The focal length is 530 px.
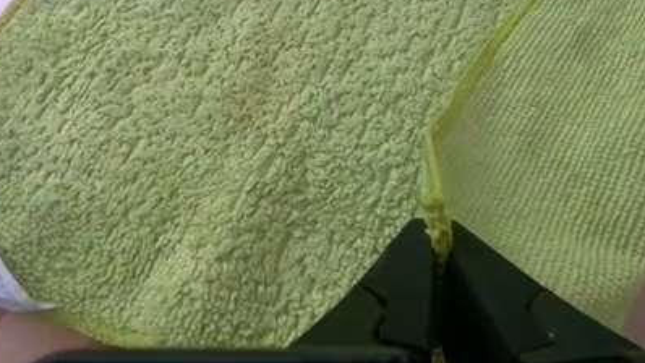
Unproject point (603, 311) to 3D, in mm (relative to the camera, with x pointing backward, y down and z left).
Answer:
(-132, 35, -75)

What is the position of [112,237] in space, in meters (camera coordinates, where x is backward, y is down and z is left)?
(-0.169, 0.017, 0.062)

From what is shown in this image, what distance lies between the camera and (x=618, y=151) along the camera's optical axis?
0.14 meters

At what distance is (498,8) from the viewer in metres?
0.17

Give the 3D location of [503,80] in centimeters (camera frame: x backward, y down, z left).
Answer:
(-16.4, -3.3, -5.9)

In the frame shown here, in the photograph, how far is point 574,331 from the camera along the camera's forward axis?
60mm

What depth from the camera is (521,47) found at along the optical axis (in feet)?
0.55

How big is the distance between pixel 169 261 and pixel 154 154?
0.04m

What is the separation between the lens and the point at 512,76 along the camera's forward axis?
0.16 meters

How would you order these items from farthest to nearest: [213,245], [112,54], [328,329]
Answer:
[112,54], [213,245], [328,329]

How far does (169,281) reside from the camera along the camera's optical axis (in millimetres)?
159

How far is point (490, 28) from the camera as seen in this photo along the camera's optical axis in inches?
6.76

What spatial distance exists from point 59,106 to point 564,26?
17.3 centimetres

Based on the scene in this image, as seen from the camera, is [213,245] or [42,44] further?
[42,44]

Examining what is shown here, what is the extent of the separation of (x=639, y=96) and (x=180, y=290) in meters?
0.15

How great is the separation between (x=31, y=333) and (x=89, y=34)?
0.331 ft

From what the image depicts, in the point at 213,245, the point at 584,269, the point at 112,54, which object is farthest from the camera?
the point at 112,54

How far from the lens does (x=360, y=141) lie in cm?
16.4

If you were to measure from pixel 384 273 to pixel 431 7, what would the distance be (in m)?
0.13

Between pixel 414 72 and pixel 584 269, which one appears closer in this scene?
pixel 584 269

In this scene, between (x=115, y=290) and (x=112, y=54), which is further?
(x=112, y=54)

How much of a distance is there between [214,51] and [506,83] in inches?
3.96

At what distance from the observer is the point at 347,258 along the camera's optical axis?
154 mm
